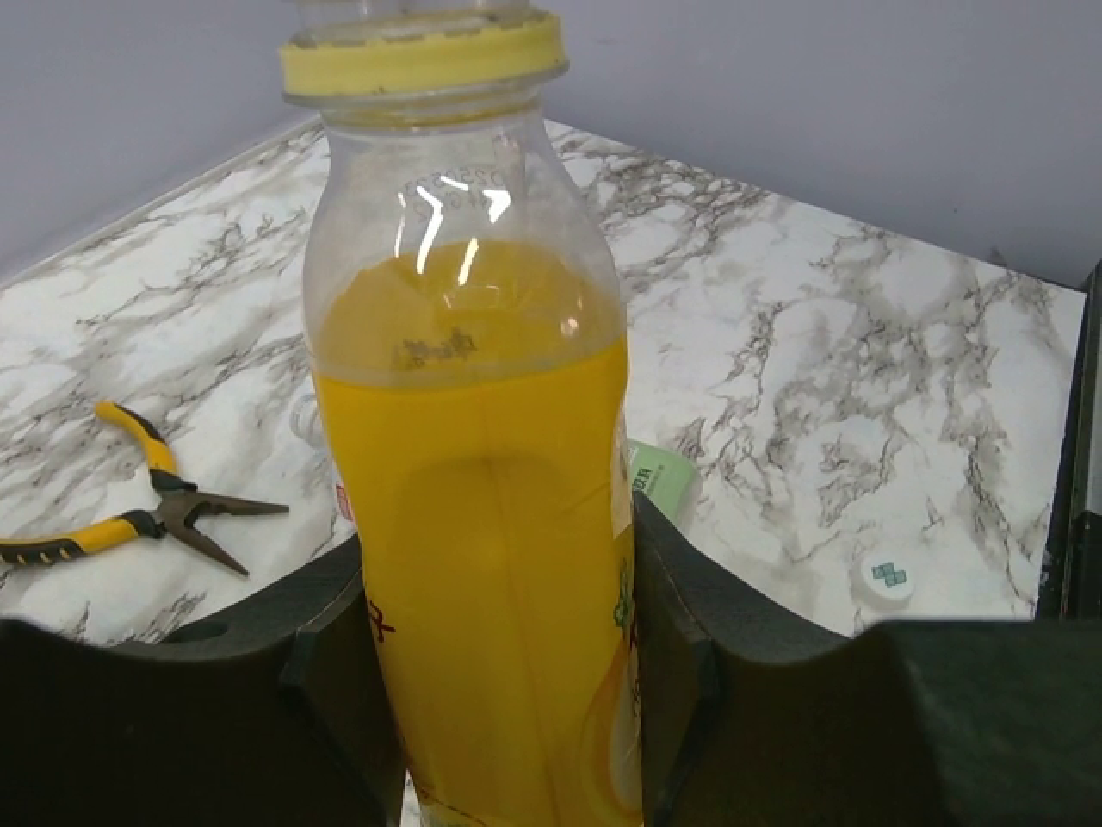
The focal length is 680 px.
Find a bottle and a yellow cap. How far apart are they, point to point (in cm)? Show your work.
Bottle: at (465, 310), depth ≈ 7.0 cm
Yellow cap: at (513, 47), depth ≈ 6.4 cm
Gap across the image ≈ 2.5 cm
Depth gap = 7.0 − 6.4 = 0.6 cm
Total distance = √(gap across the image² + depth gap²) = √(2.5² + 0.6²) = 2.6 cm
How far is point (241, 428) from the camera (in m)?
0.424
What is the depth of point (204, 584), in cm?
35.4
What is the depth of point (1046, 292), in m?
0.545
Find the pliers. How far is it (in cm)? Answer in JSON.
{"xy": [185, 503], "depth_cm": 37.3}
